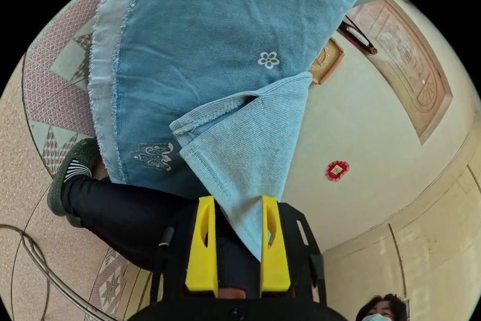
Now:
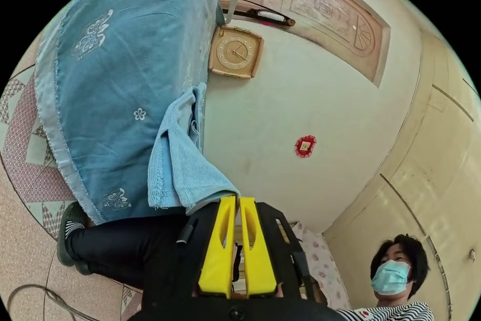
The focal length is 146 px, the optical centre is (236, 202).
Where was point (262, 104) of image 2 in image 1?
[317, 114]
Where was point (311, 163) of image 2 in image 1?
[335, 188]
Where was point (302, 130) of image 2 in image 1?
[340, 154]
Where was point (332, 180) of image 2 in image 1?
[345, 211]
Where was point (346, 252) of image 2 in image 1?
[329, 281]
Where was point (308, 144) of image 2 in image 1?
[340, 169]
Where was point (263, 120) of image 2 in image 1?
[311, 130]
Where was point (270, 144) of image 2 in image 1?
[307, 155]
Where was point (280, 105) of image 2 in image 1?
[333, 123]
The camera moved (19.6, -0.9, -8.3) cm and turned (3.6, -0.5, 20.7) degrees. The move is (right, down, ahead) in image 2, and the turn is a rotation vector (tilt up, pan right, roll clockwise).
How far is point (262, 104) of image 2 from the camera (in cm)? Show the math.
Same point in image 1: (317, 114)
Lens distortion: too large to triangulate
Estimated depth ≈ 128.4 cm
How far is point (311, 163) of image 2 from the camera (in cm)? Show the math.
Same point in image 1: (335, 188)
Lens distortion: too large to triangulate
Estimated depth ≈ 187.6 cm
